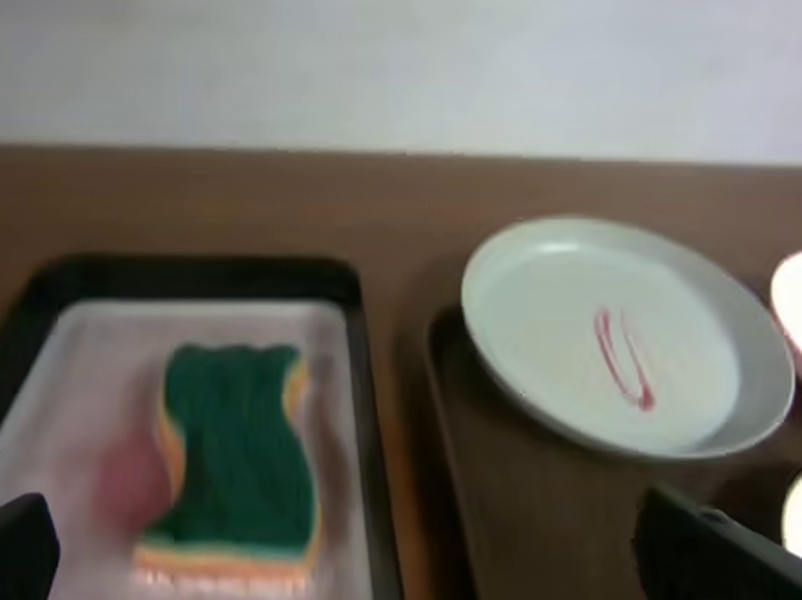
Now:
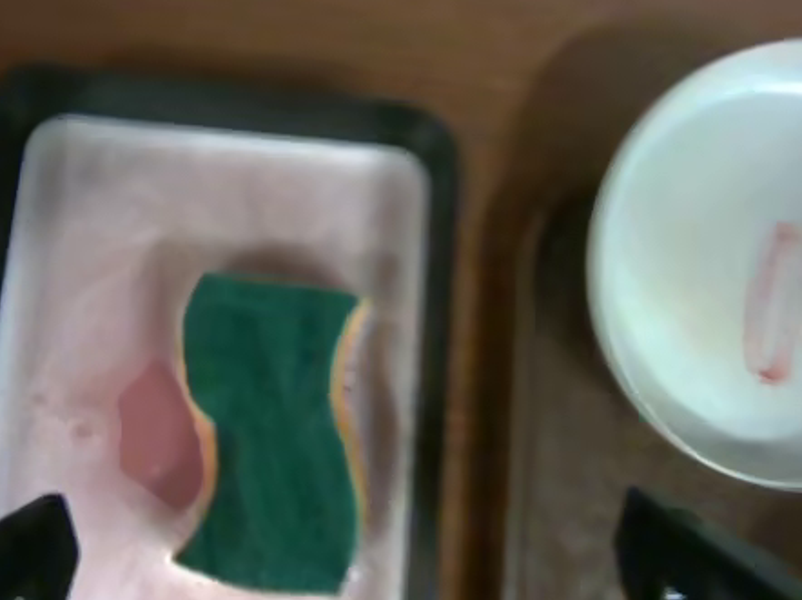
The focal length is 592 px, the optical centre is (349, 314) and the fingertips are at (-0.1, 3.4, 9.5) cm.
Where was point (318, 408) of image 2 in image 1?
[274, 415]
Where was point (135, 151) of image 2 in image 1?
[138, 318]
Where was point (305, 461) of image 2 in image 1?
[264, 449]
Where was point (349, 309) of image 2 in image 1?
[294, 354]
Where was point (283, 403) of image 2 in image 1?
[244, 415]
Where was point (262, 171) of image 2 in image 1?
[227, 323]
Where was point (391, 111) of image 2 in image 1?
[315, 266]
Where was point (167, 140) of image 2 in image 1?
[161, 310]
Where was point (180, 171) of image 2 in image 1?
[169, 326]
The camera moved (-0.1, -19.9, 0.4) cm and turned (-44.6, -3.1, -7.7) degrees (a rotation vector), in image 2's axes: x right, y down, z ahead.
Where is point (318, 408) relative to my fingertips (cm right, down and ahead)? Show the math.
Match in image 1: (274, 415)
Lens distortion: small
Without the rotation = (274, 415) rotated by (44.6, 3.1, 7.7) degrees = (317, -109)
Disparity in y = -109 - 408 = -517 px
Pixels from centre = -109 - 314 = -423 px
Depth = (focal length * move down - pixels from centre * move ahead) / disparity = (592 * (-19.9) - (-423) * 0.4) / (-517) = (-11780.8 - (-169.2)) / (-517) = -11611.6 / (-517) = 22.5 cm
Right of the camera = (x - centre x) * depth / focal length = (318 - 349) * 22.5 / 592 = -1.2 cm
Down from the camera = (y - centre y) * depth / focal length = (408 - 314) * 22.5 / 592 = 3.6 cm
Offset = (right, down, depth) - fingertips = (-1.2, 3.6, 22.5) - (-0.1, 3.4, 9.5) = (-1.1, 0.2, 13.0) cm
Between the fingers? no
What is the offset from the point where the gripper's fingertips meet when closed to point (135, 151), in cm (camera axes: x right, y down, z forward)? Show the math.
Match in image 1: (138, 318)
Lens distortion: small
Without the rotation = (138, 318) rotated by (44.6, 3.1, 7.7) degrees = (138, -300)
Disparity in y = -300 - 151 = -451 px
Pixels from centre = -300 - 314 = -614 px
Depth = (focal length * move down - pixels from centre * move ahead) / disparity = (592 * (-19.9) - (-614) * 0.4) / (-451) = (-11780.8 - (-245.6)) / (-451) = -11535.2 / (-451) = 25.6 cm
Right of the camera = (x - centre x) * depth / focal length = (135 - 349) * 25.6 / 592 = -9.3 cm
Down from the camera = (y - centre y) * depth / focal length = (151 - 314) * 25.6 / 592 = -7.0 cm
Offset = (right, down, depth) - fingertips = (-9.3, -7.0, 25.6) - (-0.1, 3.4, 9.5) = (-9.2, -10.4, 16.1) cm
Between the fingers? no
